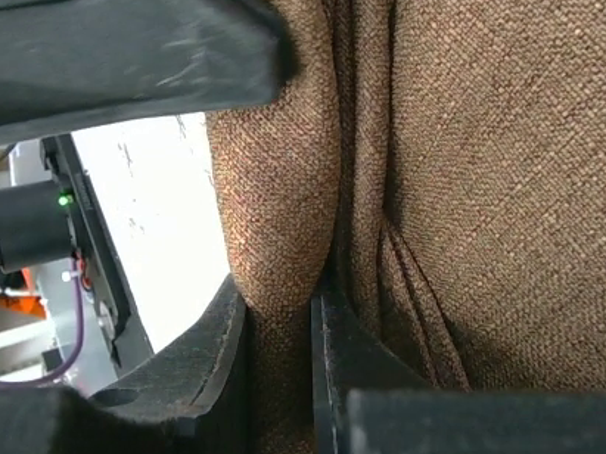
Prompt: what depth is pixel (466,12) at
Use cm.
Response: 9.9 cm

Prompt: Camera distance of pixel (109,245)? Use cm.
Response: 41.5 cm

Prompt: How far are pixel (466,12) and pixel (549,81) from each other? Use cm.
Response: 2.0 cm

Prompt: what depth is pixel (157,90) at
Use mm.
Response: 102 mm

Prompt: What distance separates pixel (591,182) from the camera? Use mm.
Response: 87 mm

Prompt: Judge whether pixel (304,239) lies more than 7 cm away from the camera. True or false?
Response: true

